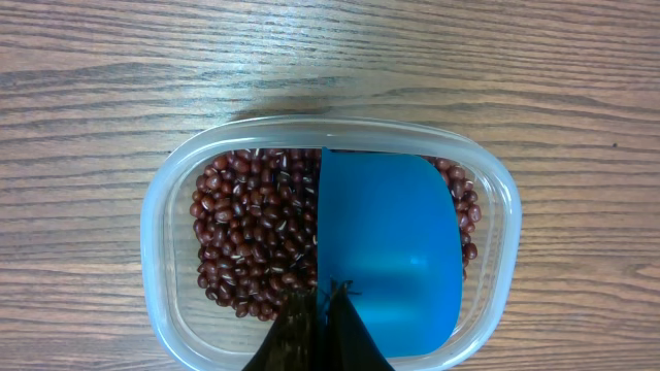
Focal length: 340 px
The up/down move of the end effector in its own frame that lines it up with the bowl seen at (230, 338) is 12.0 cm down.
The vertical component of the smooth blue plastic scoop's offset from the gripper axis, in the wrist image, is 0.5 cm up.
Laterally, the bowl lies away from the gripper tips by 6.7 cm to the left.
The side of the gripper that the smooth blue plastic scoop is on is the right.
Along the camera's viewing axis, the smooth blue plastic scoop is 12.3 cm out.
In the gripper's forward direction, the gap from the tips to the bowl measures 9.1 cm.
